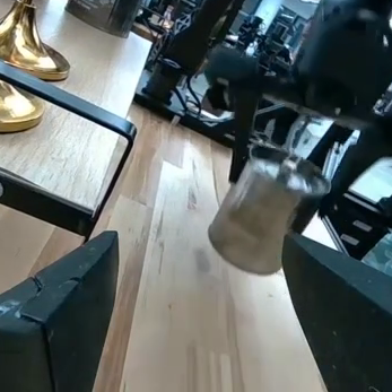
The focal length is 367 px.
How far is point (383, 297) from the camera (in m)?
0.068
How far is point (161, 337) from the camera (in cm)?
29.5
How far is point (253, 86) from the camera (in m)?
0.294
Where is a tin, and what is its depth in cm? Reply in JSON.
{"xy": [264, 216], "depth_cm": 29.0}
